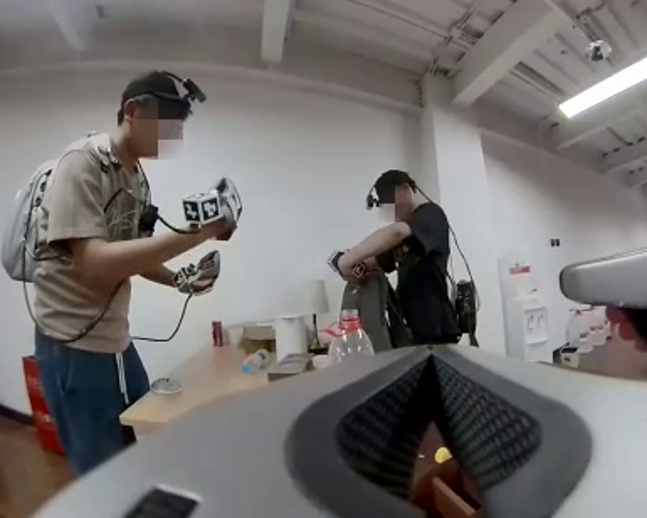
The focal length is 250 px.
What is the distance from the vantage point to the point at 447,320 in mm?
1036

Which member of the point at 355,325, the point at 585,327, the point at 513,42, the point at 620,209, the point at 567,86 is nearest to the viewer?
the point at 355,325

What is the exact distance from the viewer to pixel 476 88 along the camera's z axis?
1.418 meters

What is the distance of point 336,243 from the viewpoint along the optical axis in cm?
169.8

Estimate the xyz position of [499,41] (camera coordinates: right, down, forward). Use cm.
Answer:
(106.7, -148.3, 102.8)

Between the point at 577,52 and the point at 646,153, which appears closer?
the point at 577,52

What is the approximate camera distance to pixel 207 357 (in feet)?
4.254

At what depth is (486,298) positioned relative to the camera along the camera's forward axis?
1613 millimetres

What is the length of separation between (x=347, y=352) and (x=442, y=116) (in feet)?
6.503

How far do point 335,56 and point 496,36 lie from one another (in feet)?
4.063

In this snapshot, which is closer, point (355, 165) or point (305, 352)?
point (305, 352)

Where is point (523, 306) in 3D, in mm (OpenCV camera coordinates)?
(1471, 429, 1524)

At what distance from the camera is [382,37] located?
1459 millimetres

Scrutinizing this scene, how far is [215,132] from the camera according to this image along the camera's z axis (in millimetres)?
1577

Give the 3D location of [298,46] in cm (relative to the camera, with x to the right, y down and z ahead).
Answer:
(-31.1, -156.5, 159.4)

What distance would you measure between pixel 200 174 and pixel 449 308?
5.267ft

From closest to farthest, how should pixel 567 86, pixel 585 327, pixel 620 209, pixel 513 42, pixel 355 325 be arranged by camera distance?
pixel 355 325 → pixel 513 42 → pixel 567 86 → pixel 585 327 → pixel 620 209

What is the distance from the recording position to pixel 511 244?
1886 millimetres

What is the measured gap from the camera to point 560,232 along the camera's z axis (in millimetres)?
1989

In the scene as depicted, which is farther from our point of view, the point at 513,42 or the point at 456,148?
the point at 456,148

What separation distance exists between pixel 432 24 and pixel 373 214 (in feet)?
4.908

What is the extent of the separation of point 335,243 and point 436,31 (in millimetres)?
1727

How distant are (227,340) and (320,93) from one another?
69.66 inches
